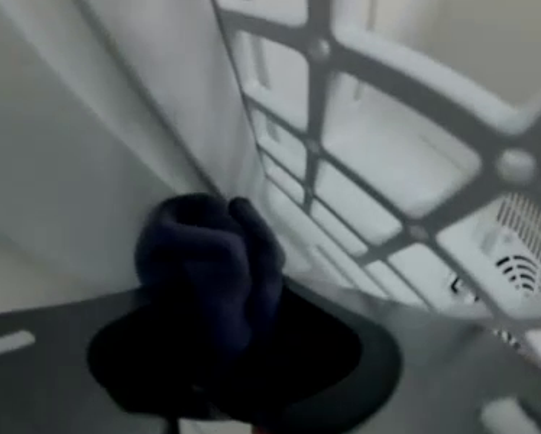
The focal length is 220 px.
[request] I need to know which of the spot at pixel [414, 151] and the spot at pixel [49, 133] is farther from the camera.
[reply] the spot at pixel [414, 151]
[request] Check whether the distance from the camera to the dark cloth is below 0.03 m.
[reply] no
